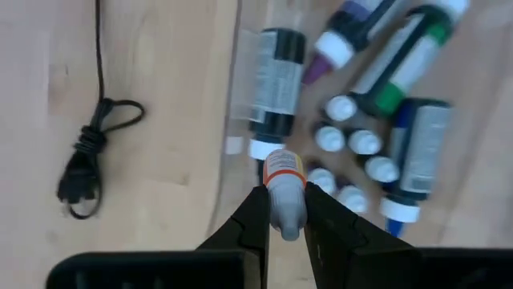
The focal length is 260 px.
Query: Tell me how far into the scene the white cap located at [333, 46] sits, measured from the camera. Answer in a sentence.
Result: The distance between the lens and the white cap located at [333, 46] is 18.2 cm.
